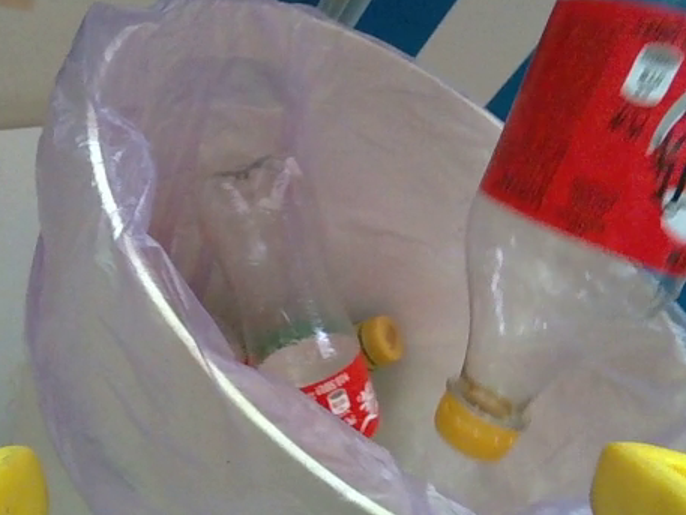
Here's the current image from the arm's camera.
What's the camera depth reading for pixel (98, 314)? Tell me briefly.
Roughly 14.1 cm.
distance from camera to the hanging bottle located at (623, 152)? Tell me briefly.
Around 16.7 cm.
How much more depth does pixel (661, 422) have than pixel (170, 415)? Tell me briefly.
My estimate is 10.8 cm.
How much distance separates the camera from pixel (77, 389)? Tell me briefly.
It's 15.8 cm away.
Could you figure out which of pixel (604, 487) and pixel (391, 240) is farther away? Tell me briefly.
Pixel (391, 240) is deeper.
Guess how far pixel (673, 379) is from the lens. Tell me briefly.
Its depth is about 24.9 cm.
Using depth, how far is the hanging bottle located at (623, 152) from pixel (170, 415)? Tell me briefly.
roughly 13.8 cm
